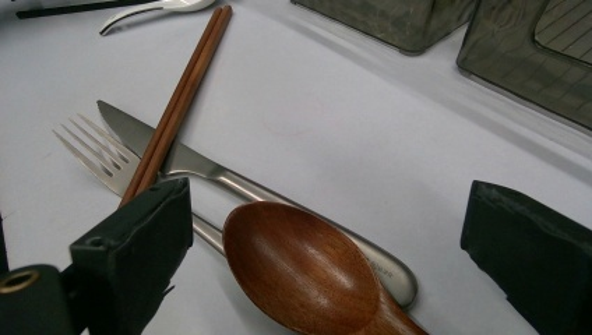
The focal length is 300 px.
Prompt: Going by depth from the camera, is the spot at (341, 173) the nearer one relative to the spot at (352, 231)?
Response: No

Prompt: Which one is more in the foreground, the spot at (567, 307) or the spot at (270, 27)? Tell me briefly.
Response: Should be the spot at (567, 307).

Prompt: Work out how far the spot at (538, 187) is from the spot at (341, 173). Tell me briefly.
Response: roughly 91 millimetres

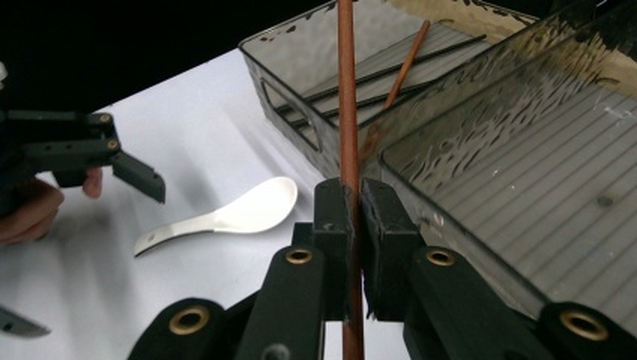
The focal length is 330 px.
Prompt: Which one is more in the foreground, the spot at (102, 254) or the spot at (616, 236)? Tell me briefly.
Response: Should be the spot at (616, 236).

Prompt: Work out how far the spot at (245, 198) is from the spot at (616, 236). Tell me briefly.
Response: roughly 245 millimetres

